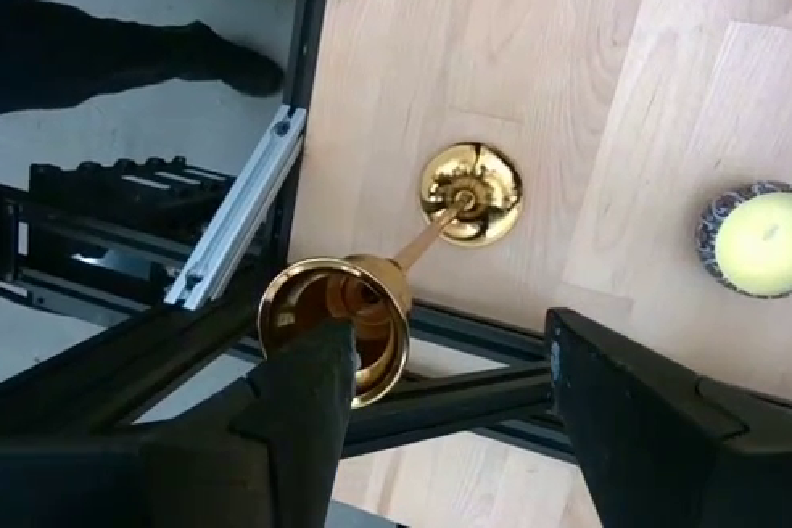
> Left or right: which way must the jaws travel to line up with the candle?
Pretty sure it's right.
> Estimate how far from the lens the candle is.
268 mm or so.
